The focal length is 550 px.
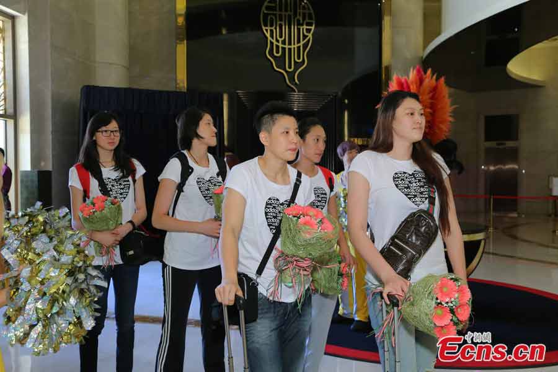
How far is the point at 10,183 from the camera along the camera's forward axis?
6.33 meters

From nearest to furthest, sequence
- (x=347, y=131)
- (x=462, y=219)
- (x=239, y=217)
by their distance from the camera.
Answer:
(x=239, y=217) → (x=347, y=131) → (x=462, y=219)

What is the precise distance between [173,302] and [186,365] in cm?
120

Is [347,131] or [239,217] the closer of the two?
[239,217]

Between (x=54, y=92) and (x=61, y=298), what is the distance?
6.67 metres

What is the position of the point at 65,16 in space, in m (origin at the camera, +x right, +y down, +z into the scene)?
(-3.14, -2.50, 8.12)

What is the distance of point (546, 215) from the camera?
57.0 ft

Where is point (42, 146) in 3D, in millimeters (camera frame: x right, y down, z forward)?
(-3338, -556, 7793)

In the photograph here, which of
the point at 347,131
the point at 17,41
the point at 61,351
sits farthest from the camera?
the point at 347,131

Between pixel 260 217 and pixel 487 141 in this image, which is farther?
pixel 487 141

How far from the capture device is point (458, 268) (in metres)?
2.73

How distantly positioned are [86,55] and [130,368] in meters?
6.81

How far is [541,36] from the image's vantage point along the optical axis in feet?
30.7

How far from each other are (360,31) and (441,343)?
25.2 feet

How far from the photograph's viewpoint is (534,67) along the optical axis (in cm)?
1797

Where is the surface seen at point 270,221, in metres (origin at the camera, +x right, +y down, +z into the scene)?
(-0.04, 0.15, 2.37)

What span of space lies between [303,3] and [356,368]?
819 cm

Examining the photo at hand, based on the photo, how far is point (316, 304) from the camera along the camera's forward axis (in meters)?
3.17

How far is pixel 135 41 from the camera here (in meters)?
10.6

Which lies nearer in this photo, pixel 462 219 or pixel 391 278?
pixel 391 278

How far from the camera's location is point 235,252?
7.54 feet

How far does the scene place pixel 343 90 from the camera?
35.2 feet

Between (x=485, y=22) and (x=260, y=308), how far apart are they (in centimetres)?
737
